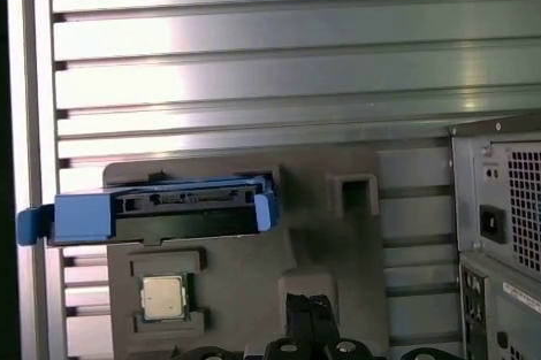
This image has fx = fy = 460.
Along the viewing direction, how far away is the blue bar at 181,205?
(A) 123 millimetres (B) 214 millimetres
B
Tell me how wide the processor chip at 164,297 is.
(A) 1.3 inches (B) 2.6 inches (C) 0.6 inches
A
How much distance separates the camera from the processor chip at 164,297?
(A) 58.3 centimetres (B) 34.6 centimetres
B
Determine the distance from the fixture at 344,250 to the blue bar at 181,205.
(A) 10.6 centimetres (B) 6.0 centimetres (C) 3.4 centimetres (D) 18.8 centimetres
D
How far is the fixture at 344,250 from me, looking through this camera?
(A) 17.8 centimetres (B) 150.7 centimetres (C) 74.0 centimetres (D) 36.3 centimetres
D
